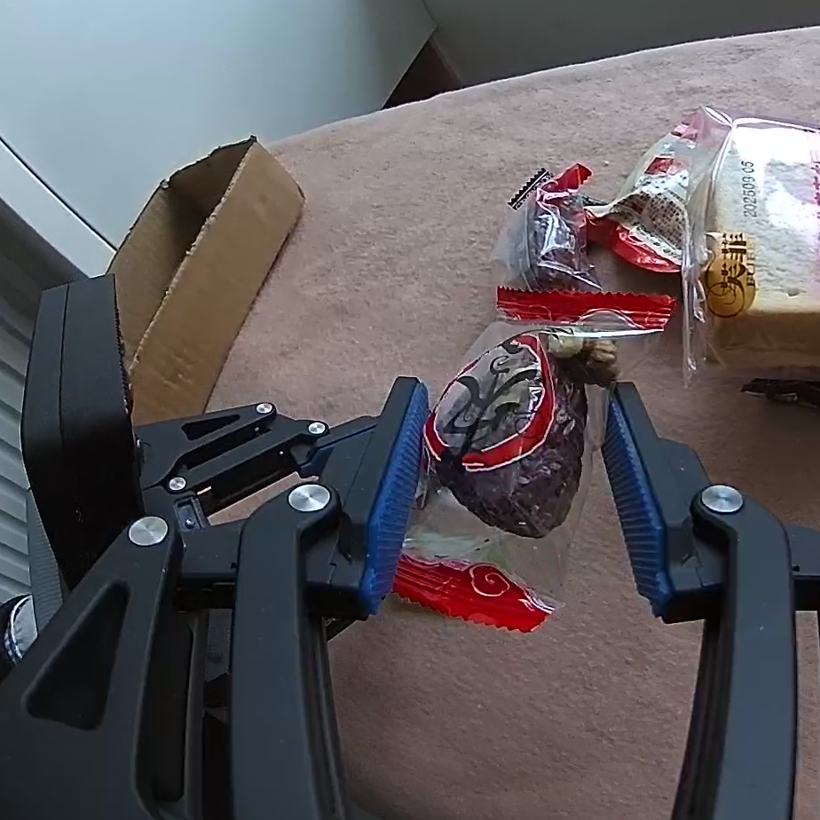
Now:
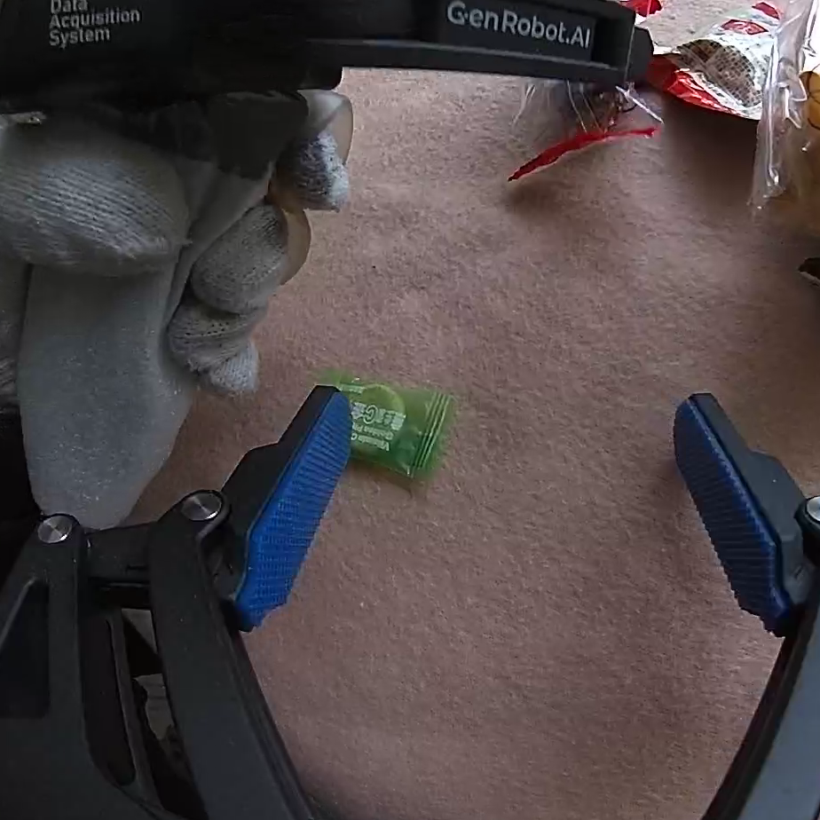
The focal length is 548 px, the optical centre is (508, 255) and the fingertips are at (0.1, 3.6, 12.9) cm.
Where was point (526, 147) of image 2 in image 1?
[511, 327]
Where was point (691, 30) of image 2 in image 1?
[624, 175]
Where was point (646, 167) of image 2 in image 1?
[609, 324]
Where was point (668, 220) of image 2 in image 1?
[632, 366]
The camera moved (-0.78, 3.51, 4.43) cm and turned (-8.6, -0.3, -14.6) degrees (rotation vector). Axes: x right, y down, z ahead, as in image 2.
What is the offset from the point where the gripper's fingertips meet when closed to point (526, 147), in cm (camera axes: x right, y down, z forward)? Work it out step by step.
Match in image 1: (511, 327)
Lens distortion: small
Corrected for the turn = (511, 327) rotated by (8.6, 0.3, 14.6) degrees = (506, 244)
Parallax in y = 244 - 147 = 97 px
Pixels from centre = 244 - 255 = -11 px
Depth = (focal length · move down - pixels from centre · move ahead) / parallax = (548 · 3.51 - (-11) · 4.43) / 97 = (1923.48 - (-48.73)) / 97 = 1972.21 / 97 = 20.3 cm
Right of the camera = (x - centre x) · depth / focal length = (526 - 508) · 20.3 / 548 = 0.7 cm
Down from the camera = (y - centre y) · depth / focal length = (147 - 255) · 20.3 / 548 = -4.0 cm
Offset = (right, down, depth) - fingertips = (0.7, -4.0, 20.3) - (0.1, 3.6, 12.9) = (0.6, -7.6, 7.4) cm
Between the fingers? no
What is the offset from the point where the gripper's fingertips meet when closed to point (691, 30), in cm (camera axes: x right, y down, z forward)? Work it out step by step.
Match in image 1: (624, 175)
Lens distortion: too large to triangulate
Depth by eye ≈ 21.8 cm
Right of the camera ≈ 8.1 cm
Down from the camera ≈ -9.9 cm
Offset = (right, down, depth) - fingertips = (8.1, -9.9, 21.8) - (0.1, 3.6, 12.9) = (8.0, -13.5, 8.9) cm
Between the fingers? no
